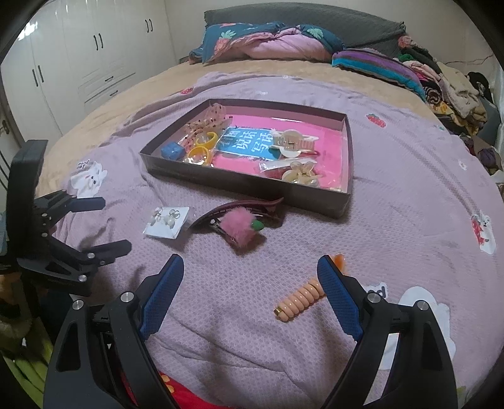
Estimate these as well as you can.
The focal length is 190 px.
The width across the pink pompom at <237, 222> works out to 36 millimetres.
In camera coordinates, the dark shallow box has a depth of 198 millimetres.
